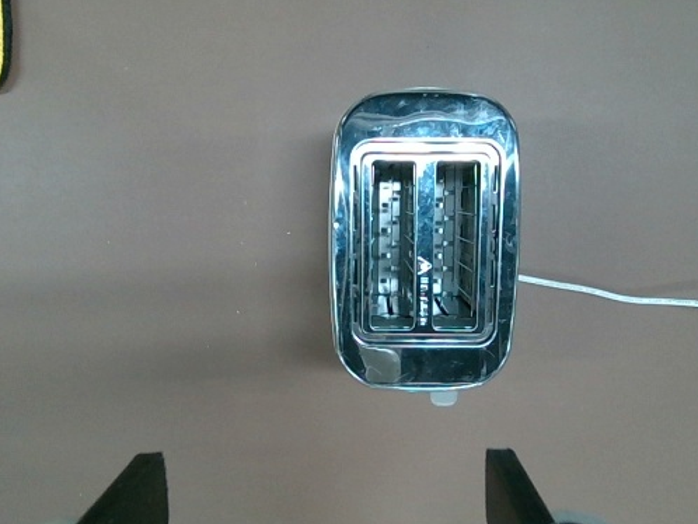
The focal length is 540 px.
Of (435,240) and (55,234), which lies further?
(55,234)

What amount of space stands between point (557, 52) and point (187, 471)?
652mm

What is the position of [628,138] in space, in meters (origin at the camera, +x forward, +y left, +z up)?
(0.595, -0.312, 0.139)

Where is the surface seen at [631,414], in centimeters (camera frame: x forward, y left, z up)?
(63.2, -33.5, -18.1)

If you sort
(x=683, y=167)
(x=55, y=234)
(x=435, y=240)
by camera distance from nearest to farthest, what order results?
(x=435, y=240)
(x=683, y=167)
(x=55, y=234)

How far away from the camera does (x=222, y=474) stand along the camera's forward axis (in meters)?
0.663

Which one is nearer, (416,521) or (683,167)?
(683,167)

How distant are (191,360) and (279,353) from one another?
0.106m

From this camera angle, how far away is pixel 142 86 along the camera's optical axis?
613mm

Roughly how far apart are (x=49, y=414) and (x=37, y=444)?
4.4 cm

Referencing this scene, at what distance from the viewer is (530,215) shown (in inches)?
24.01

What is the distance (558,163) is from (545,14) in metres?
0.162

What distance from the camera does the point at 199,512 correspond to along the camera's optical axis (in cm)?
67.1

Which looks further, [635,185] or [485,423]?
[485,423]

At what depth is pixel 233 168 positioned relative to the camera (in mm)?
619

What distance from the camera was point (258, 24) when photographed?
600mm

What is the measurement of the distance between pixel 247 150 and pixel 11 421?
439 millimetres

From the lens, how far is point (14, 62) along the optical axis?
616mm

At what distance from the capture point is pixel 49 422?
0.664 meters

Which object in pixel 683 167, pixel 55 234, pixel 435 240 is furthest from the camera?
pixel 55 234

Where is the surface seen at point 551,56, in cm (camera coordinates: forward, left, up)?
(58.9, -22.3, 22.6)

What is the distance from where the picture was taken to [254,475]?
662mm

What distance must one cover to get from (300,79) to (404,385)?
0.355 metres
